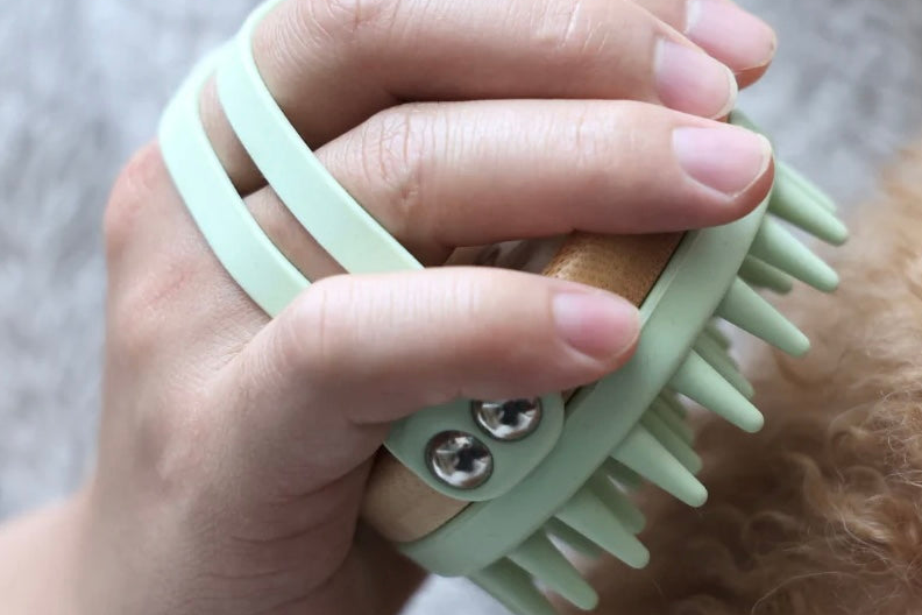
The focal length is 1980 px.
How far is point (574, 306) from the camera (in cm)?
27.0
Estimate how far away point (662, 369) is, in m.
0.277
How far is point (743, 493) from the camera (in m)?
0.314
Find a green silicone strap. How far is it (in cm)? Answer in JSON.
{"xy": [283, 274], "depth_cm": 29.2}
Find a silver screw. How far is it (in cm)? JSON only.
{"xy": [509, 418], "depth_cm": 27.5}
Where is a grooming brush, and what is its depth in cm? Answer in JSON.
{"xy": [534, 443], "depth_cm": 27.5}
